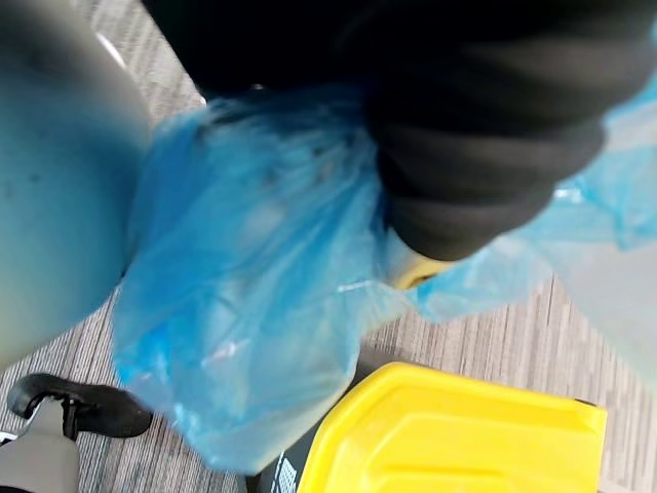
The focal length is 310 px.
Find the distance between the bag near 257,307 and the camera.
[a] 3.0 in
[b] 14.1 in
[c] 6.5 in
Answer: a
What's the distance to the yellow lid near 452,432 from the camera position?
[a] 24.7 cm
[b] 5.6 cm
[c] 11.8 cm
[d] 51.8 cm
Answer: a
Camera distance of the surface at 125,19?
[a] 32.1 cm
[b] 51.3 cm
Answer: b
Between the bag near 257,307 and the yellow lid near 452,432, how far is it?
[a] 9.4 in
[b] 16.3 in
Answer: a
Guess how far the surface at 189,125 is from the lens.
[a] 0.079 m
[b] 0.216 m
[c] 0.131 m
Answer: a
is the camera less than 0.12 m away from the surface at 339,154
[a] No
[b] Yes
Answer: b
